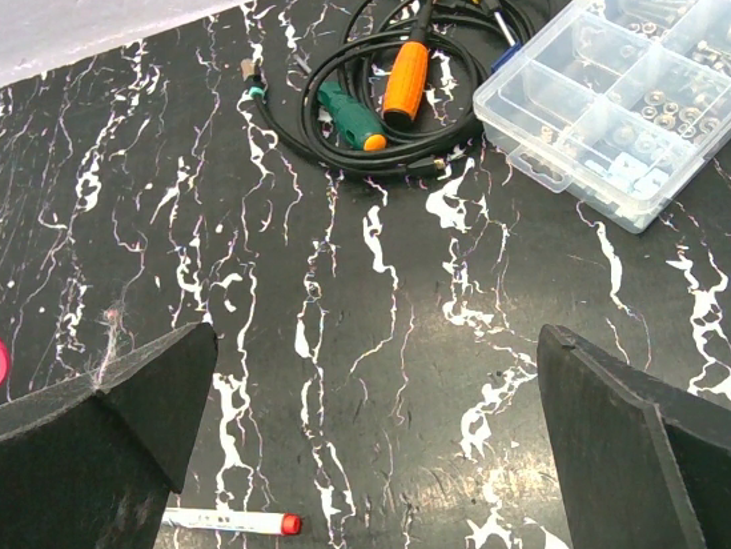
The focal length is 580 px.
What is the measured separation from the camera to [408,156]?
1.292 ft

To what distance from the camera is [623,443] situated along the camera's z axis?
0.089m

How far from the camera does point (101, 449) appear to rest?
0.096 m

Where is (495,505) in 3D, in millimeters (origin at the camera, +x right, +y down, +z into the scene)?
(68, 120, 297)

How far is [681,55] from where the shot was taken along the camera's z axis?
0.357m

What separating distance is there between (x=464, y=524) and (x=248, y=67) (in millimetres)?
398

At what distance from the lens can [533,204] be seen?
0.366 metres

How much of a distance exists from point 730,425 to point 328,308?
12.33 inches

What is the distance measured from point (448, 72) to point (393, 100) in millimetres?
59

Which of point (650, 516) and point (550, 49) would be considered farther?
point (550, 49)

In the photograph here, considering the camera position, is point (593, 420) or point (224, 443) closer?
point (593, 420)

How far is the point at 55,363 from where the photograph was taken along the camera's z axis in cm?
43.3

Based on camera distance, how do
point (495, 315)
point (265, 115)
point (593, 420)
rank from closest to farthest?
point (593, 420), point (495, 315), point (265, 115)

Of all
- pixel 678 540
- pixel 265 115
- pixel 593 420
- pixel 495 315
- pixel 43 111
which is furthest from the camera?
pixel 43 111

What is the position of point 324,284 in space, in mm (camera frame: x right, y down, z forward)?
(-27, 7, 389)

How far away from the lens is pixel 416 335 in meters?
0.352

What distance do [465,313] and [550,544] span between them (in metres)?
0.132

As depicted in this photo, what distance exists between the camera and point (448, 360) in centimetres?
33.9

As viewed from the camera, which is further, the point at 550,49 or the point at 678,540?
the point at 550,49

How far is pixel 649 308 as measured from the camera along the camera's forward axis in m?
0.315

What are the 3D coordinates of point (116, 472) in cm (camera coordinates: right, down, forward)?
(-4.2, 3.4, 10.2)

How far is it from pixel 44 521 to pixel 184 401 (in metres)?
0.053

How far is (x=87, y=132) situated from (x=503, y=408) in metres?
0.452
